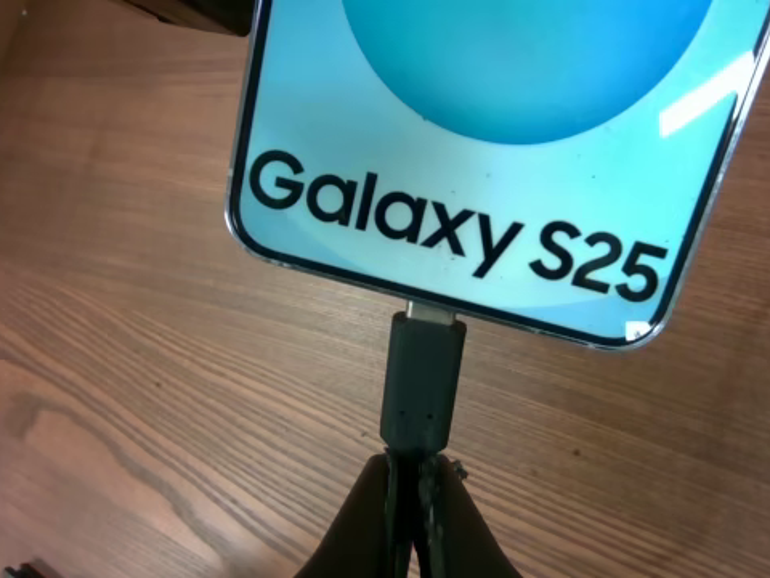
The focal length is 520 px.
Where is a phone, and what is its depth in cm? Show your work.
Location: (488, 138)
Endpoints: (231, 174), (722, 174)
Span in pixels = 722 - 231 = 491 px
Real span ≈ 6.6 cm
Distance = focal length · real span / span in pixels = 520 · 6.6 / 491 = 7.0 cm
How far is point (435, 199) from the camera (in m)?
0.07
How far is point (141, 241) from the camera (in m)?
0.49
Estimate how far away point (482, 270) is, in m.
0.07
